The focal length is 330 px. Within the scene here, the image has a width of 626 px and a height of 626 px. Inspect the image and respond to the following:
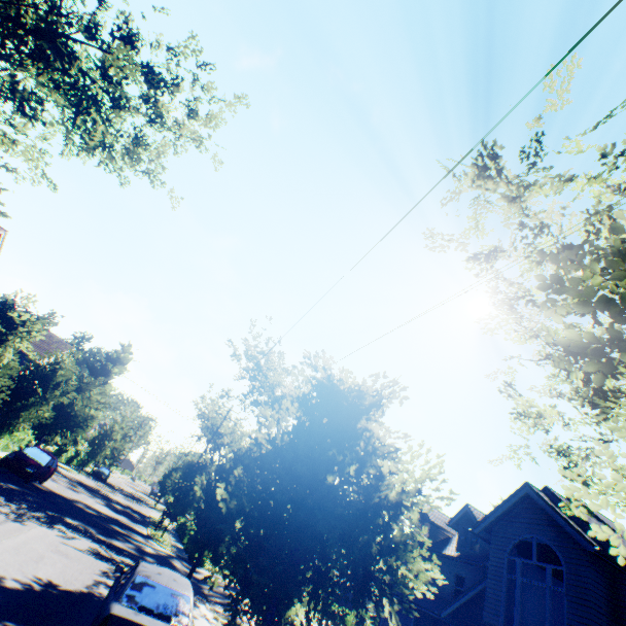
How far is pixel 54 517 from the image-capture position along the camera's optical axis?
578 inches

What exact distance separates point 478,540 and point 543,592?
761 cm

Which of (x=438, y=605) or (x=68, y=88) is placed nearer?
(x=68, y=88)

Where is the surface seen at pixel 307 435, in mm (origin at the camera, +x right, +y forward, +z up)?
(-115, 6443, -2413)

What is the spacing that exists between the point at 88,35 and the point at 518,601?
2683 cm

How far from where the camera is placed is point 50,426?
75.6ft

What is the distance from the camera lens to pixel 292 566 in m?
5.67

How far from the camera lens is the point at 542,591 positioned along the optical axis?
1523 cm

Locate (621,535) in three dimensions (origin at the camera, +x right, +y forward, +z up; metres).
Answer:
(14.40, 15.35, -10.44)

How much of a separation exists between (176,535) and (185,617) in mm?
31876

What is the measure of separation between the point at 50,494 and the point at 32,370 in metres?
7.55

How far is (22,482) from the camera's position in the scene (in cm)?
1801

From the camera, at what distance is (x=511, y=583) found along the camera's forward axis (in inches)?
560

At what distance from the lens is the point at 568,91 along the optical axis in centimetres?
602

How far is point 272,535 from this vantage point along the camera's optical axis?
19.7 feet

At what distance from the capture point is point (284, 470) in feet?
20.9

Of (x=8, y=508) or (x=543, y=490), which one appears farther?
(x=543, y=490)

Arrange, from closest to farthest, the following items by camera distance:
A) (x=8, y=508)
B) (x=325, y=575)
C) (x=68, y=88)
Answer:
(x=325, y=575), (x=68, y=88), (x=8, y=508)

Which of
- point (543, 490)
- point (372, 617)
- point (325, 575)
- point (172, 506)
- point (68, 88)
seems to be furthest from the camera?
point (172, 506)

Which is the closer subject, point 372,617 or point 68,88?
point 372,617

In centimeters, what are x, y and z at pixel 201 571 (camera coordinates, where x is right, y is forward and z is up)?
(-734, 2124, -1702)

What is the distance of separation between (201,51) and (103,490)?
41.9 meters

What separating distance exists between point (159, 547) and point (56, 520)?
964 cm
